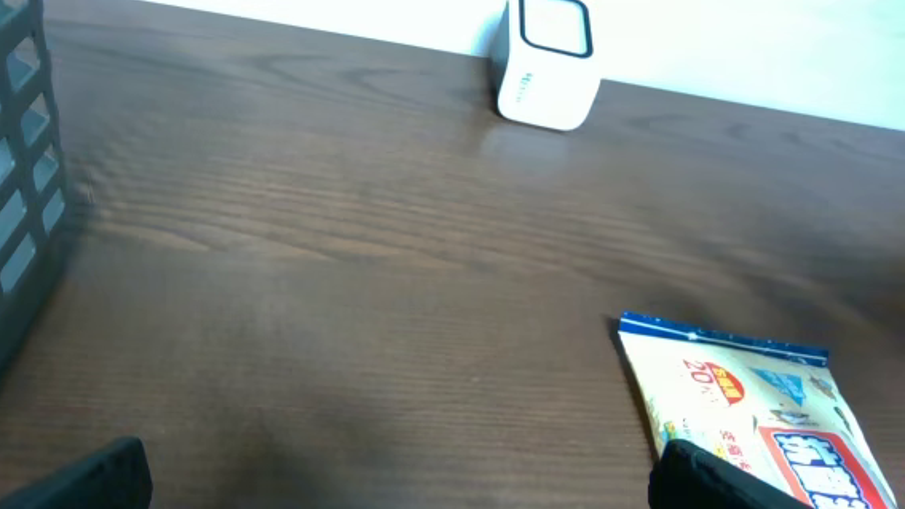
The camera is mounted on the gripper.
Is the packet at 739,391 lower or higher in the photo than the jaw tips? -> higher
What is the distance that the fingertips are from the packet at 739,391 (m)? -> 0.27 m
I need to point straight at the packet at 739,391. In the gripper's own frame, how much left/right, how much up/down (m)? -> right 0.19 m, then down 0.10 m
